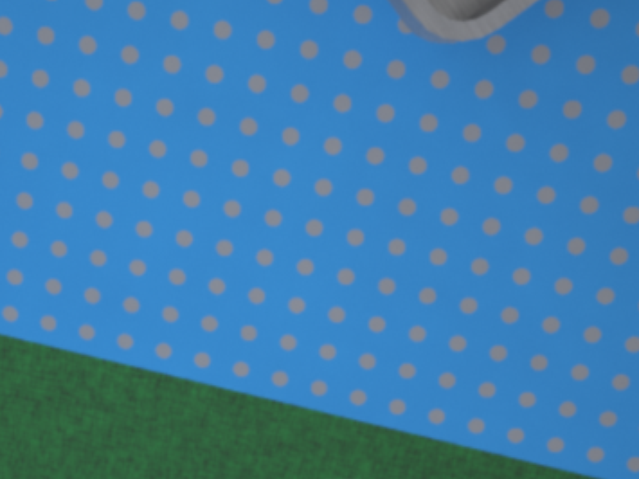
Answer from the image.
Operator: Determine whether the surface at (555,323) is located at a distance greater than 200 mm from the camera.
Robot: yes
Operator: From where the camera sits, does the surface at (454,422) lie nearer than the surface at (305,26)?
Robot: no
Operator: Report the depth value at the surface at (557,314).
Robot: 335 mm
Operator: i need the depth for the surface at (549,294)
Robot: 333 mm
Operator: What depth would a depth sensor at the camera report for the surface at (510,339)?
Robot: 340 mm
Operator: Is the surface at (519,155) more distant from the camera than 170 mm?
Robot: yes
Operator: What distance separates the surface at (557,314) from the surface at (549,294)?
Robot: 11 mm
